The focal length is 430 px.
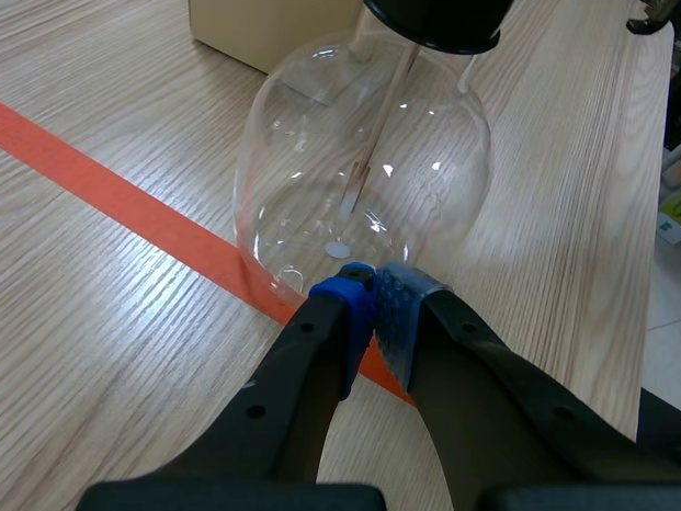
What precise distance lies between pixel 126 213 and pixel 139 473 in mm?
109

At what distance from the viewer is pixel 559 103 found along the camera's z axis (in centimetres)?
32.2

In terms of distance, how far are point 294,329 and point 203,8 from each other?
0.234 metres

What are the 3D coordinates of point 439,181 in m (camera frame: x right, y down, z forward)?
(0.034, -0.025, 0.148)

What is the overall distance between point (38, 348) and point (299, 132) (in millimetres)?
123

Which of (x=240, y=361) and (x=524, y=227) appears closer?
(x=240, y=361)

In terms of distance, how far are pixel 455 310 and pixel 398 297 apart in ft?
0.060

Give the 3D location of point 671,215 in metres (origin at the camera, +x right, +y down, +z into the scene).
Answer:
(1.026, -0.124, 1.322)

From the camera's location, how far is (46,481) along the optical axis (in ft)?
0.444

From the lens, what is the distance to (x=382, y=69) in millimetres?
117

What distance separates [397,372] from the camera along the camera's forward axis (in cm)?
11.5

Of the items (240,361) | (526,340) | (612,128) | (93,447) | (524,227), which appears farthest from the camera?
(612,128)

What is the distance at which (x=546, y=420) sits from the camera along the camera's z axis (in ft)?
0.211

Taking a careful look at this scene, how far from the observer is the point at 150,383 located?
0.517 feet

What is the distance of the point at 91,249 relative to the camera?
7.09 inches

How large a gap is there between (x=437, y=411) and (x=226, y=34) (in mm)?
246

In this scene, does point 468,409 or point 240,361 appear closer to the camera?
point 468,409

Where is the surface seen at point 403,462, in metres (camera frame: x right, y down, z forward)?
(0.024, 0.079, 0.162)

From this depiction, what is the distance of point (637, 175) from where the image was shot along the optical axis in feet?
0.968

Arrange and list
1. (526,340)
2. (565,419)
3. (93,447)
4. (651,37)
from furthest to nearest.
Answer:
(651,37), (526,340), (93,447), (565,419)

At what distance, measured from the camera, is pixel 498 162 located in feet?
0.883

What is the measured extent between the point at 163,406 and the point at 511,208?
20.6 centimetres

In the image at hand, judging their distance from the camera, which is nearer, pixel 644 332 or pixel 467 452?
pixel 467 452
